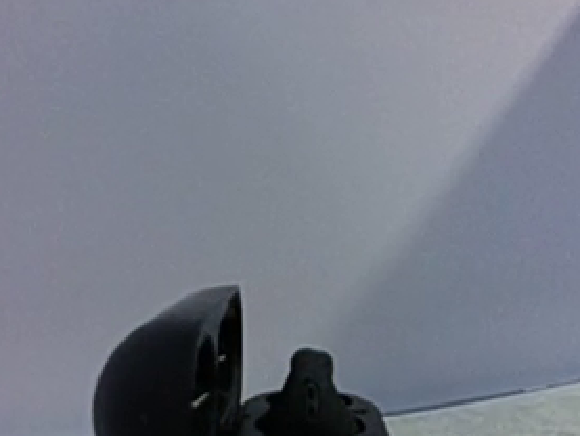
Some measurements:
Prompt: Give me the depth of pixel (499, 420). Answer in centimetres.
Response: Somewhere near 82.3 cm.

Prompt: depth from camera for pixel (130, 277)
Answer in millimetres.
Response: It's about 689 mm away.

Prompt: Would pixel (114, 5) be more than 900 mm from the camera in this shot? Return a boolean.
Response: false

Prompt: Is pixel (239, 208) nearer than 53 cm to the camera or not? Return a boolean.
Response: false

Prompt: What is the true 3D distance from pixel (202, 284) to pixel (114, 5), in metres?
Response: Looks like 0.288 m.

